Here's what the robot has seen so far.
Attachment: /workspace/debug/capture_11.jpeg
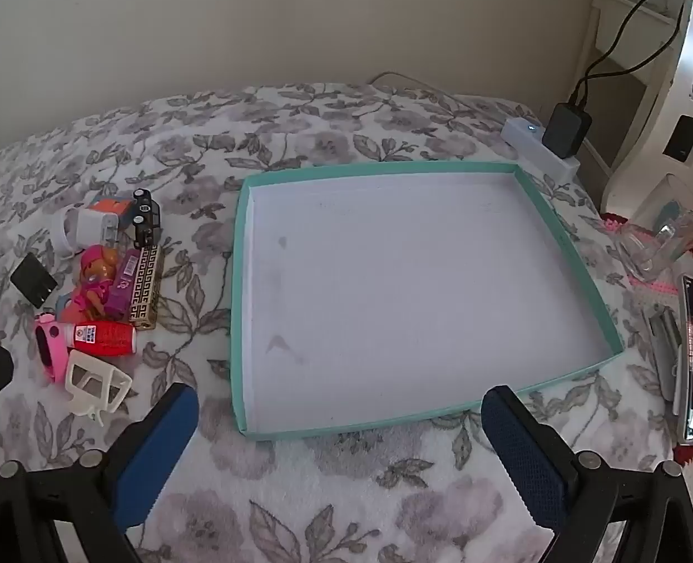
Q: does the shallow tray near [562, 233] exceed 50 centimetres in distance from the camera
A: no
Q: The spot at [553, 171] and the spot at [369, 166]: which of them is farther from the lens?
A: the spot at [553, 171]
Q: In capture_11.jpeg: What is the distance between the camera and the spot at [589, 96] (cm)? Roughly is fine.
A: roughly 43 centimetres
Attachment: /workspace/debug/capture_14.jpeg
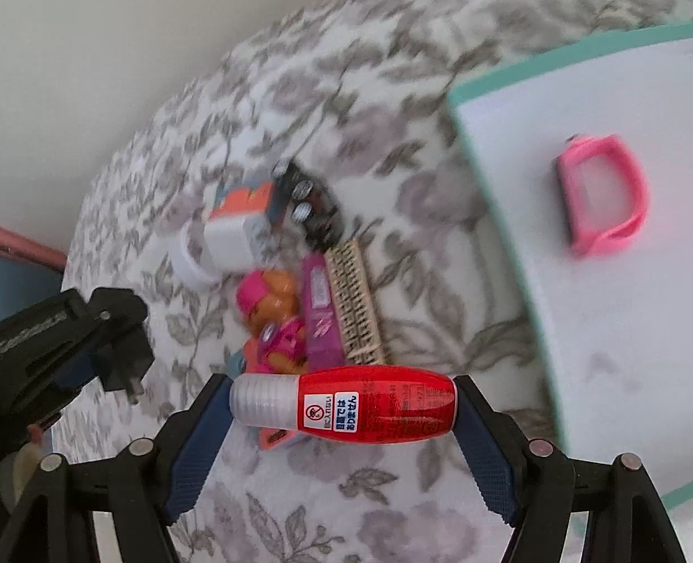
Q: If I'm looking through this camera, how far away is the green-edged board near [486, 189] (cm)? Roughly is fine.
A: roughly 15 centimetres
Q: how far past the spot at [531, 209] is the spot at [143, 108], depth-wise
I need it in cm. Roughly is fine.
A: roughly 37 centimetres
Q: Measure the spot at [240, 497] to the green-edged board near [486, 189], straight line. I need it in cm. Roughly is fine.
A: roughly 26 centimetres
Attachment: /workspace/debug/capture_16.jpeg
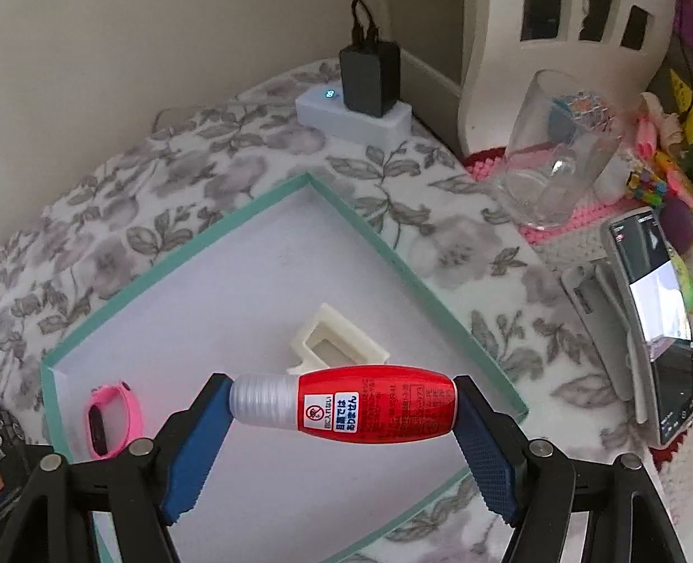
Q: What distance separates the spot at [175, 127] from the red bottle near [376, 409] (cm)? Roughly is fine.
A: roughly 45 centimetres
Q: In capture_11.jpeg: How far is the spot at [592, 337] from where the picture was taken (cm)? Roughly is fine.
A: roughly 24 centimetres
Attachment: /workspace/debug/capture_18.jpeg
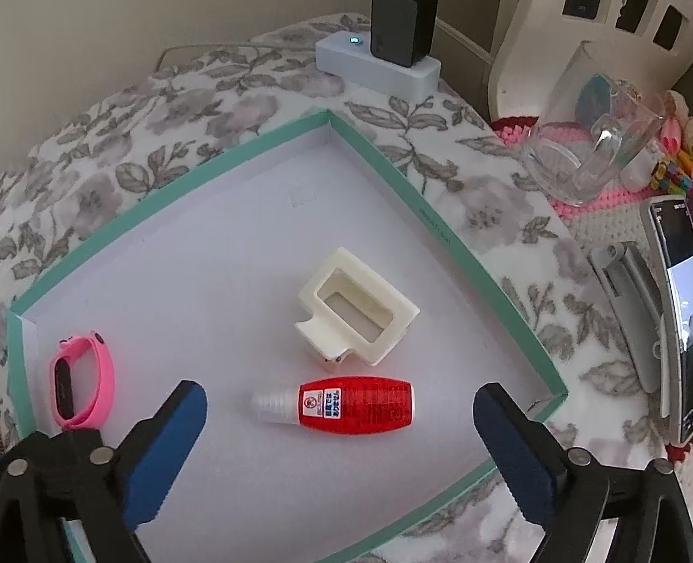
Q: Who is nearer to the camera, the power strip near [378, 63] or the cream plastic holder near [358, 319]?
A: the cream plastic holder
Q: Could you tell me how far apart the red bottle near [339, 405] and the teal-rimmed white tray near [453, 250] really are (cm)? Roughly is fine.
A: roughly 10 centimetres
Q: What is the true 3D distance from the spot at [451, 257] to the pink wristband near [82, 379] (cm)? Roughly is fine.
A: roughly 25 centimetres
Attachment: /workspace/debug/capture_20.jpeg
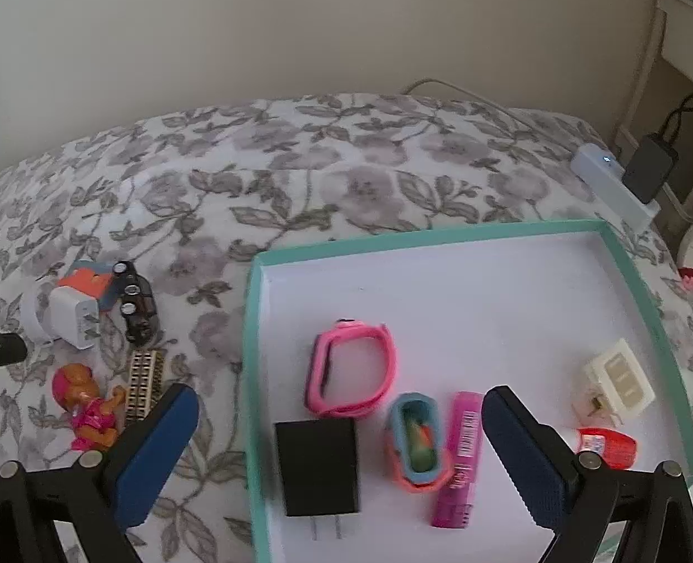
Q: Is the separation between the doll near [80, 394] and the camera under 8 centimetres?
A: no
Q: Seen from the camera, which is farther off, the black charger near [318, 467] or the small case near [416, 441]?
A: the black charger
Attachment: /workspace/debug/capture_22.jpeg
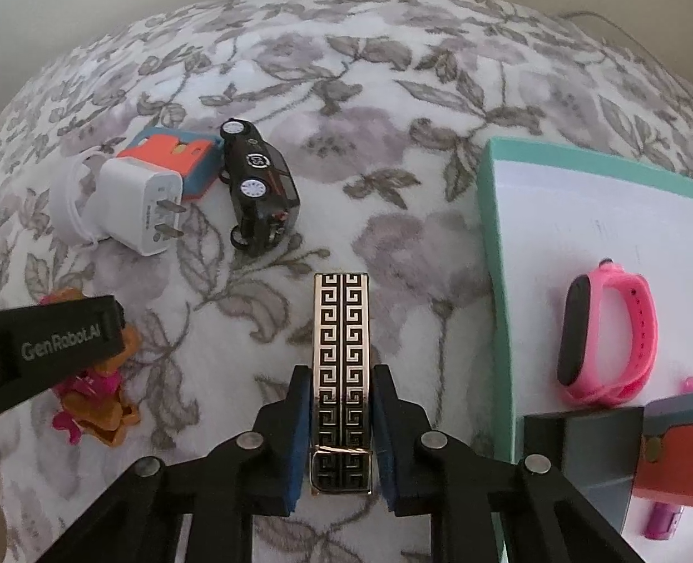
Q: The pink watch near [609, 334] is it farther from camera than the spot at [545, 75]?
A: no
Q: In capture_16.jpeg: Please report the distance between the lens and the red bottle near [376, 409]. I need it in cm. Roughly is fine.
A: roughly 10 centimetres
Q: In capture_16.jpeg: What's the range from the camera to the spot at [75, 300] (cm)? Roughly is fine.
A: roughly 27 centimetres
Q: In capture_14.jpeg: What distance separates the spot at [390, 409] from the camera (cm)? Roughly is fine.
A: roughly 10 centimetres
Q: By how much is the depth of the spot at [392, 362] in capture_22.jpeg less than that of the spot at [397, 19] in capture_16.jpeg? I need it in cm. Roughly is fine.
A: 26 centimetres
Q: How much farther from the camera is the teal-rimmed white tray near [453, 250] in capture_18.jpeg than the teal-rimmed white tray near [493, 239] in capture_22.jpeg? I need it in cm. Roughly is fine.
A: 6 centimetres
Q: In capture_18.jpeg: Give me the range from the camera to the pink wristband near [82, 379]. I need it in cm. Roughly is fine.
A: roughly 17 centimetres
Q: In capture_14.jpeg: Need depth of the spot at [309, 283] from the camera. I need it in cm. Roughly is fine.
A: roughly 20 centimetres
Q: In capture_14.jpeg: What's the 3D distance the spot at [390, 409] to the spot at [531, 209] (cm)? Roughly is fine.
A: roughly 13 centimetres
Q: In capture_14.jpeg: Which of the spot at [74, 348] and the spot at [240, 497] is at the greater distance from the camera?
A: the spot at [240, 497]
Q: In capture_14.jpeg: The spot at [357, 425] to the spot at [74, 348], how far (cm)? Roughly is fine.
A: roughly 12 centimetres
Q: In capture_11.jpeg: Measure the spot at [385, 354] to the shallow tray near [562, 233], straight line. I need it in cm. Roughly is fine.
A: roughly 21 centimetres
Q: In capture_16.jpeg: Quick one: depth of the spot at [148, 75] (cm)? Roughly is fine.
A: roughly 35 centimetres
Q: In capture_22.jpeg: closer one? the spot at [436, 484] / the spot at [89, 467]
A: the spot at [436, 484]
